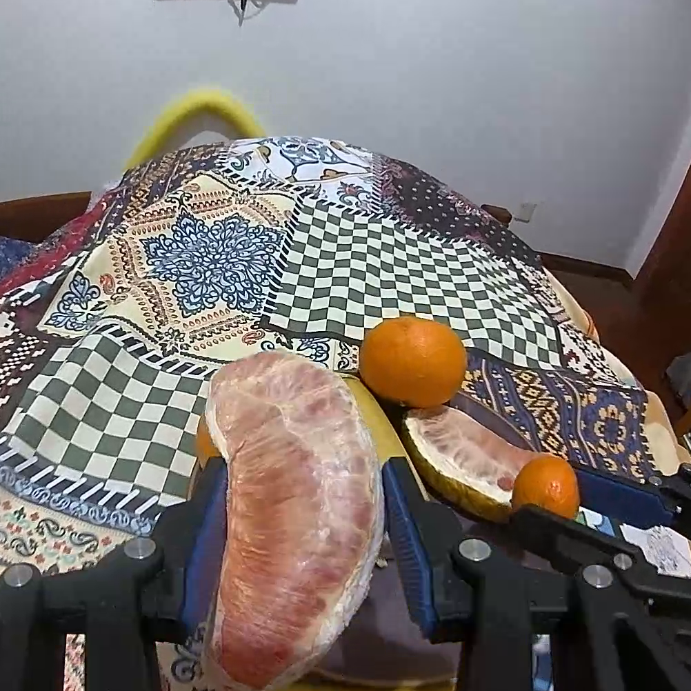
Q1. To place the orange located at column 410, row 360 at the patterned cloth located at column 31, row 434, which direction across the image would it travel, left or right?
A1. left

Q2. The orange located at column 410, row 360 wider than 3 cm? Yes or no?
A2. yes

